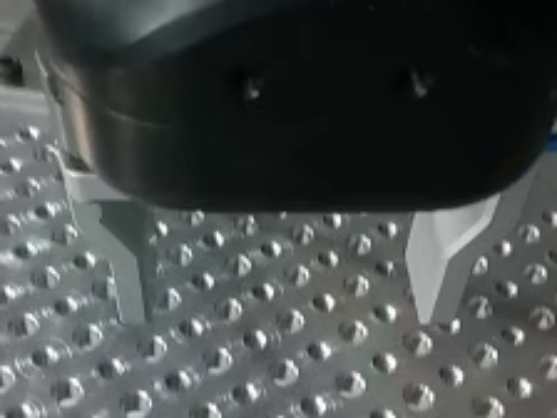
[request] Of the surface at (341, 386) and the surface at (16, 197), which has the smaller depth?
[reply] The surface at (341, 386).
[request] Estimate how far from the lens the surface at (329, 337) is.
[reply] Roughly 233 millimeters.
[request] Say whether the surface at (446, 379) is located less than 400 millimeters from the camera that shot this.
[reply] yes
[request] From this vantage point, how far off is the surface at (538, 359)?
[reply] 237 millimeters from the camera.
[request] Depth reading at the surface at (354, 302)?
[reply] I'd estimate 245 millimeters.
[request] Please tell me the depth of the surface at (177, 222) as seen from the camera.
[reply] 263 millimeters from the camera.
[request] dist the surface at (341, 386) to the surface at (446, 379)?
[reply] 33 millimeters
